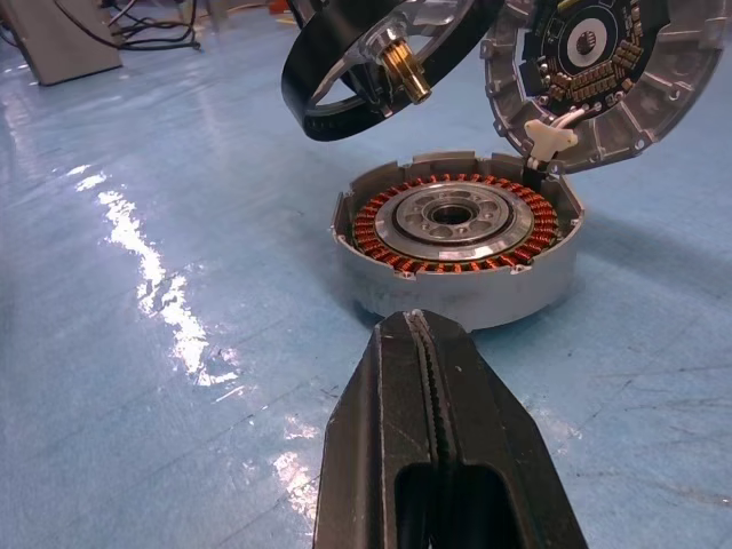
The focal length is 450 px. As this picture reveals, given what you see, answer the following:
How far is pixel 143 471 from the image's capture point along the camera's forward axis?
14.1 centimetres

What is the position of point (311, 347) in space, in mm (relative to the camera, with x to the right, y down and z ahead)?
(-19, 29, 176)

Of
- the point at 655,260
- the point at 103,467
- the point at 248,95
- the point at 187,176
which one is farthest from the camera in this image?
the point at 248,95

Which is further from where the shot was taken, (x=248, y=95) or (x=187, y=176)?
(x=248, y=95)

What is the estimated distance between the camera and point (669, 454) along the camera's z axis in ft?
0.410

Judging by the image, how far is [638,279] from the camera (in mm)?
182

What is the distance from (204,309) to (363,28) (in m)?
0.134

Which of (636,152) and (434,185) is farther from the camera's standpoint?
(434,185)

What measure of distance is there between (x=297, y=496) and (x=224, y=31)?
88.9 centimetres

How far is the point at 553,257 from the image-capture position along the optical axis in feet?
0.487

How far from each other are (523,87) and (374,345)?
6.44 inches

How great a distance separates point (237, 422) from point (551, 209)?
0.144m

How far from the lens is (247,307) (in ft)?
0.655

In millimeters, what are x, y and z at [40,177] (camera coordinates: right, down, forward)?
(-264, -79, 370)

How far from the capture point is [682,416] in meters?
0.133

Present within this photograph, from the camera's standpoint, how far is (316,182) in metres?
0.293

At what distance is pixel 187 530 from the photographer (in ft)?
0.411

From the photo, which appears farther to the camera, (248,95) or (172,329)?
(248,95)

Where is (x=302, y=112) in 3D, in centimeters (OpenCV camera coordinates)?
(-2.1, -6.0, 16.9)

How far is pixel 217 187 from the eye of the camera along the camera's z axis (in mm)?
308

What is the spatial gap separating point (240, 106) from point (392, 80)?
338 mm

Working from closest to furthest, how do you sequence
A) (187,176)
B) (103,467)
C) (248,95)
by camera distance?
(103,467) → (187,176) → (248,95)
